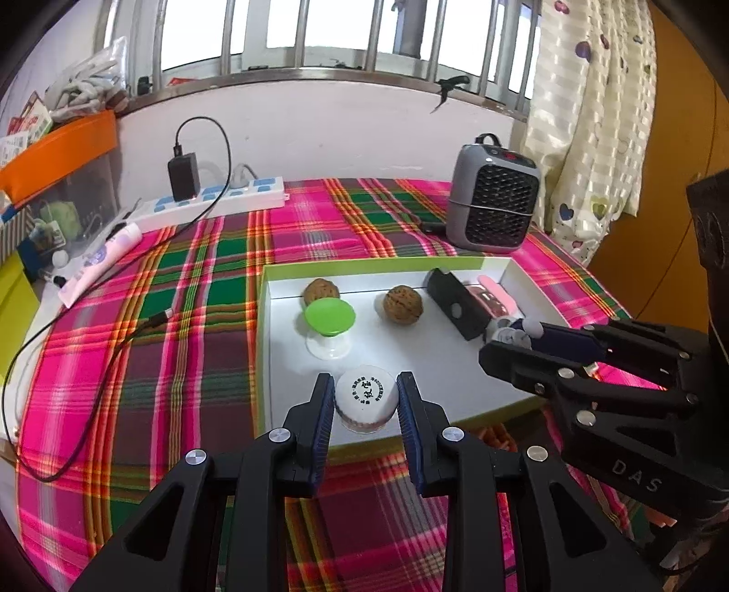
**Question:** Is the green box at 365,265 out past 0.11 meters from the camera? True or false?
**Answer:** True

**Question:** Please report the distance between the lens and the spot at 152,356. I need it in meters.
**Answer:** 0.173 meters.

**Question:** the depth at the white bottle cap at 366,395, in meters?
**Answer:** It's about 0.110 meters away.

**Question:** The spot at 140,260 closer than 0.4 meters to the lens? True or false?
**Answer:** True

**Question:** What's the depth of the spot at 451,216 in this frame, in meters?
**Answer:** 0.301 meters.

